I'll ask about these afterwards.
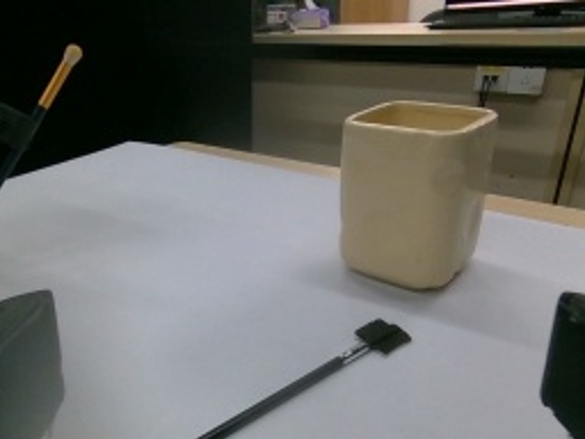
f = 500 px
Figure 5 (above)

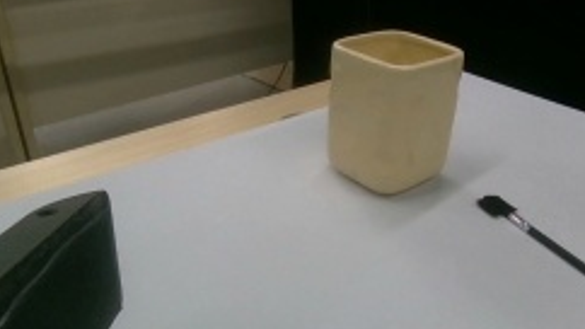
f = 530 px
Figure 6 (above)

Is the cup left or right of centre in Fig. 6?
right
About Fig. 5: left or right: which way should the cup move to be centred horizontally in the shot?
left
